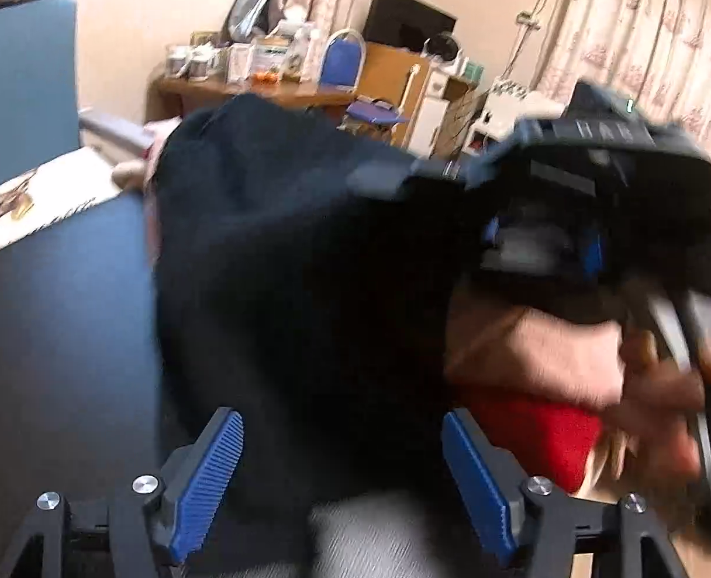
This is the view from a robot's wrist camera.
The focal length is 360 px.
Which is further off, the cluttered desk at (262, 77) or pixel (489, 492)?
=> the cluttered desk at (262, 77)
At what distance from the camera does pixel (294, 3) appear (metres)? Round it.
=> 1.07 metres
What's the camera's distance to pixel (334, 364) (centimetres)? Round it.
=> 20 centimetres
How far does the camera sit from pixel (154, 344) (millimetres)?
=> 223 millimetres
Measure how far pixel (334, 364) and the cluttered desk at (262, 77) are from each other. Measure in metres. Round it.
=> 1.14 metres
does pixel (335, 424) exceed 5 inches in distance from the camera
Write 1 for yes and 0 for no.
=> 1
